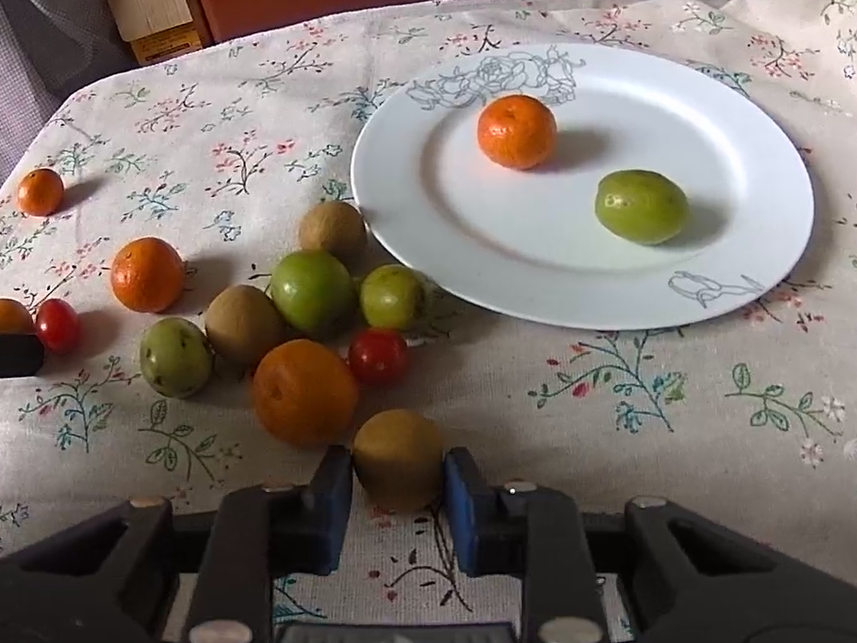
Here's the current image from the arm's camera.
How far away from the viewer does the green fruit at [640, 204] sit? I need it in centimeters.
It's 19.9 cm away.

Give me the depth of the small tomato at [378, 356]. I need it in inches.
It's roughly 7.3 in from the lens.

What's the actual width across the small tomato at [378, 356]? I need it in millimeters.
The small tomato at [378, 356]: about 20 mm.

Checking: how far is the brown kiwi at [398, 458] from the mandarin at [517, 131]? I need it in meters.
approx 0.157 m

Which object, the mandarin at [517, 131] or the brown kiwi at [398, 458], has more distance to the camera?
I think the mandarin.

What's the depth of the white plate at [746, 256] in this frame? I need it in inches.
Depth: 7.6 in.

